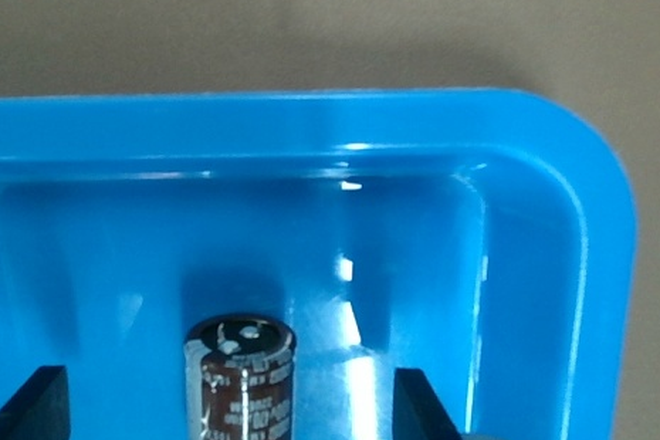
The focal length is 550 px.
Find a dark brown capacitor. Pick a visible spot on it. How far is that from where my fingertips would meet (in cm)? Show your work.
Where the fingertips would meet: at (231, 398), depth ≈ 16.4 cm
Dark brown capacitor: at (242, 412), depth ≈ 13.7 cm
Ahead = object depth - fingertip depth = 13.7 - 16.4 = -2.7 cm
Right of the fingertips ≈ 0.4 cm
Down from the fingertips ≈ -0.7 cm
Distance = sqrt(ahead^2 + right^2 + down^2) = sqrt((-2.7)^2 + 0.4^2 + (-0.7)^2) = 2.8 cm
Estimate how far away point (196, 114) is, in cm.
12.2
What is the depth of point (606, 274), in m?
0.127
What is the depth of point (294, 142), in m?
0.122
